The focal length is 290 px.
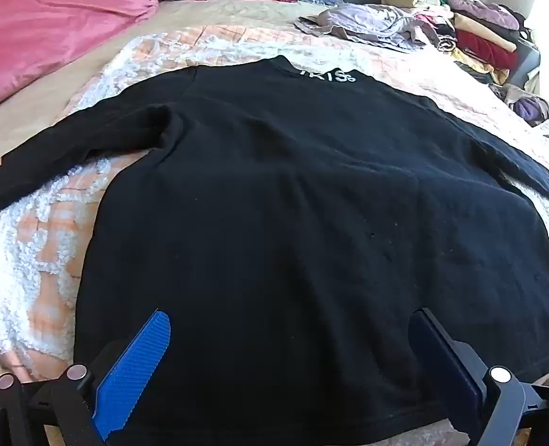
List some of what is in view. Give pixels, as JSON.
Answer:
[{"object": "pink duvet", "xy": [17, 53]}]

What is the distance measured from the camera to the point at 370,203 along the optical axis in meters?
0.20

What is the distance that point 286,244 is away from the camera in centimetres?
18.0

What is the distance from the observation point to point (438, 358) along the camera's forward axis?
7.7cm

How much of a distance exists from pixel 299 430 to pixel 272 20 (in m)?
1.04

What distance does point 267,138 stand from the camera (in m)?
0.26

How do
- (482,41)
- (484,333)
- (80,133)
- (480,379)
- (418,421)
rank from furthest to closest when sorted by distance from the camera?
(482,41), (80,133), (484,333), (418,421), (480,379)

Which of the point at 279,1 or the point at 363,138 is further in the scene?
the point at 279,1

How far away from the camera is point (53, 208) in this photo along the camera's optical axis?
0.19 meters

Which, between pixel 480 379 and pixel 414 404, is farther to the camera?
pixel 414 404

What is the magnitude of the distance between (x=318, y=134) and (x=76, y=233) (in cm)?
23.5

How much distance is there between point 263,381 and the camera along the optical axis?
140 millimetres

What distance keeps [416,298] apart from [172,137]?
0.740ft

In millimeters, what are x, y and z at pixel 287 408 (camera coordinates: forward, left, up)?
(136, -6, -101)

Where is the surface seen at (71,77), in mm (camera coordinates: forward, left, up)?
(414, 395, 285)

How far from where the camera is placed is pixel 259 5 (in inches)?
43.80

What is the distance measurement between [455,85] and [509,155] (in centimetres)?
35.1

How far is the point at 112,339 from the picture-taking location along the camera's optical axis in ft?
0.44
